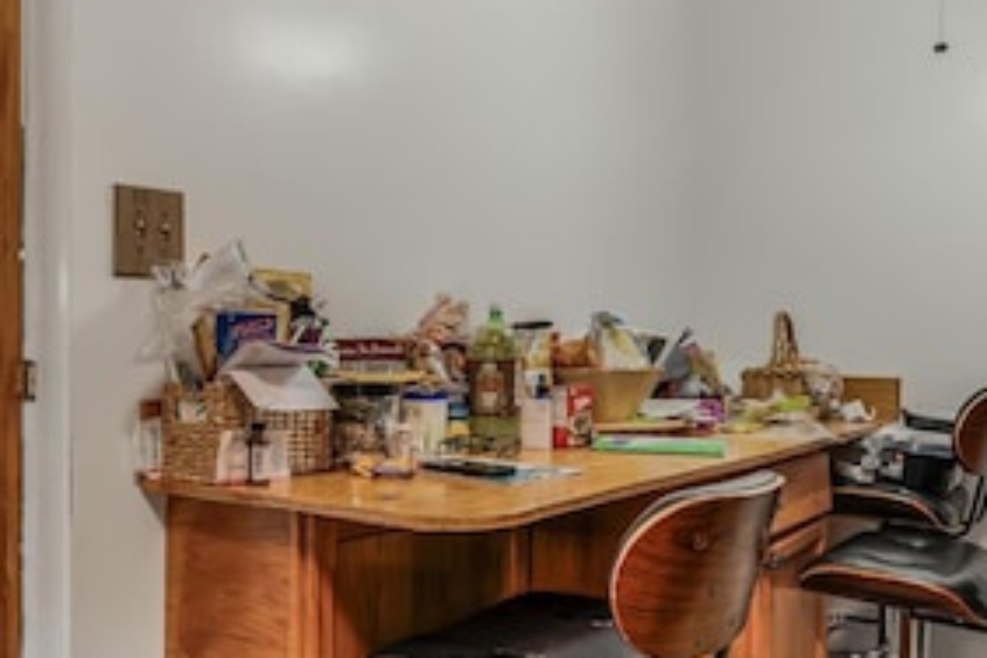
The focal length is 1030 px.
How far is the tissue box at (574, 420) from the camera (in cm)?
220.9
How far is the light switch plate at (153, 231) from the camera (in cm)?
176.6
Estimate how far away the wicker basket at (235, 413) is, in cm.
170.7
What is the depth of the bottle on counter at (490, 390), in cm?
209.6
